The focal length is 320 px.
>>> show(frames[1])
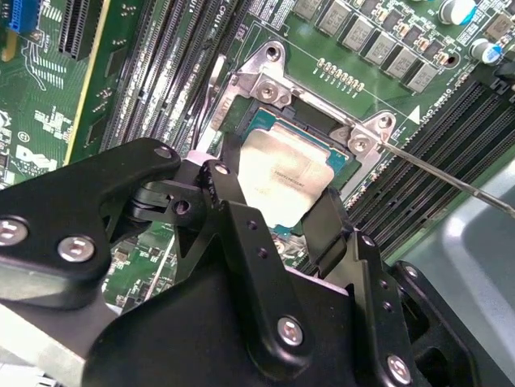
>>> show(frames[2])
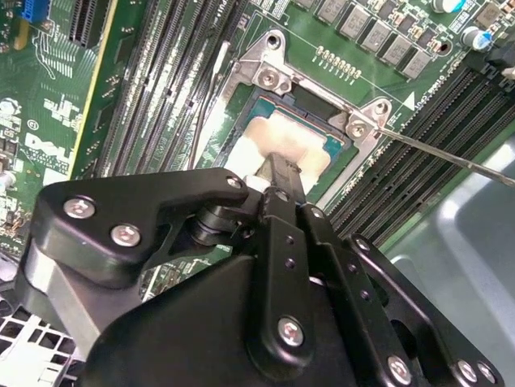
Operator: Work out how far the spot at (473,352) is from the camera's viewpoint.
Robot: about 8.8 centimeters
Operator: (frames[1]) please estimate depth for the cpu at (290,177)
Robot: about 14.4 centimeters
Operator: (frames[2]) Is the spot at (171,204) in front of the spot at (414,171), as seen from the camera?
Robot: yes
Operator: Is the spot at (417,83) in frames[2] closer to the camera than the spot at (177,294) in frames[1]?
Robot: no
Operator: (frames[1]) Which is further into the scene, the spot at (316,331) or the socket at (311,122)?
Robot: the socket at (311,122)
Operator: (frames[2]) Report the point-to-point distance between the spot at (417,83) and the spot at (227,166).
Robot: about 9.3 centimeters
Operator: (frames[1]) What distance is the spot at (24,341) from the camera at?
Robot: about 5.5 centimeters
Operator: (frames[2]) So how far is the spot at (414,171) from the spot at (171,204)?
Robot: about 12.9 centimeters
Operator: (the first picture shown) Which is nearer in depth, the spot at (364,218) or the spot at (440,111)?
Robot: the spot at (440,111)
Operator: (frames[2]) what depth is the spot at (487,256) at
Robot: about 14.4 centimeters
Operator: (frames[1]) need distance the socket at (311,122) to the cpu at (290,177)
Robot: about 2.6 centimeters
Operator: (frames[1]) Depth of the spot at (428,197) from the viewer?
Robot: about 15.9 centimeters
